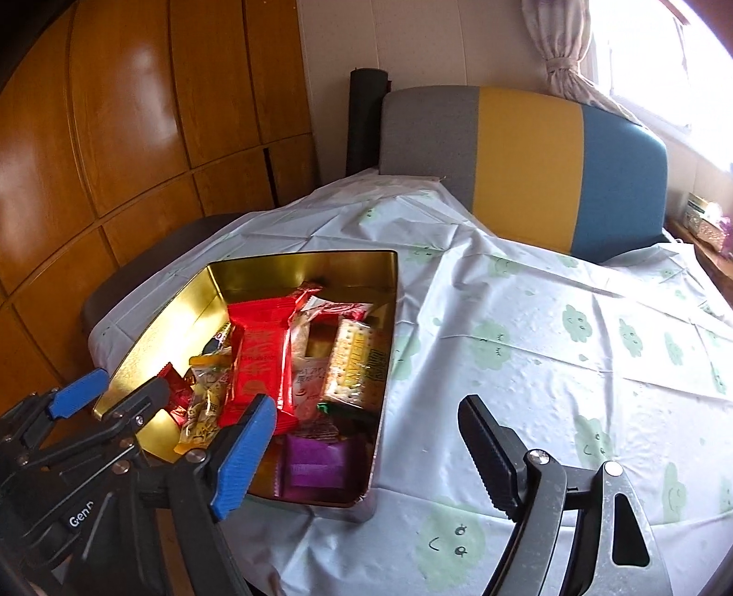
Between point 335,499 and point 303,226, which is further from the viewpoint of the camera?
point 303,226

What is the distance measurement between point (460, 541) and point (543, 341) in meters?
0.214

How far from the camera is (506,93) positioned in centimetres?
69.1

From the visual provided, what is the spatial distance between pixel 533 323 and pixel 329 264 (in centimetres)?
25.2

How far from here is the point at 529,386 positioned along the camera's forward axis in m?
0.217

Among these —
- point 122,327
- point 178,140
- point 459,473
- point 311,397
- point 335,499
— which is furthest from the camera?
point 178,140

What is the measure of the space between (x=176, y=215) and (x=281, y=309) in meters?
0.868

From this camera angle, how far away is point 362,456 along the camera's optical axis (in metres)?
0.165

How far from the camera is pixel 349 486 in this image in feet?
0.470

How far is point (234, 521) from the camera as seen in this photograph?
14.4 cm

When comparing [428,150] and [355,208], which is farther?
[428,150]

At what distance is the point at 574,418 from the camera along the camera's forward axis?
0.599 feet

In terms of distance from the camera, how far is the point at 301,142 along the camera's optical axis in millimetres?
1276

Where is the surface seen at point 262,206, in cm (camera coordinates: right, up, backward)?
(-46.1, 41.2, -117.3)

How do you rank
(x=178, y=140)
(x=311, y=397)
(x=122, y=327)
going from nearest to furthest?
(x=311, y=397) → (x=122, y=327) → (x=178, y=140)

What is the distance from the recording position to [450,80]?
3.012 feet

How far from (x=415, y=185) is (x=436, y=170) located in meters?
0.202

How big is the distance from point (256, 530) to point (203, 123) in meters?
1.149

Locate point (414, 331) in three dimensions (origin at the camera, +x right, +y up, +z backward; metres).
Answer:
(0.048, -0.034, -0.286)

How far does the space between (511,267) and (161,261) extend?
744 mm

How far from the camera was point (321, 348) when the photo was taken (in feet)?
0.916

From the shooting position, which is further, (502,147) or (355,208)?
(502,147)

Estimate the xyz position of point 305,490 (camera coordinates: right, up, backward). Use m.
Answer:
(-0.037, -0.115, -0.141)
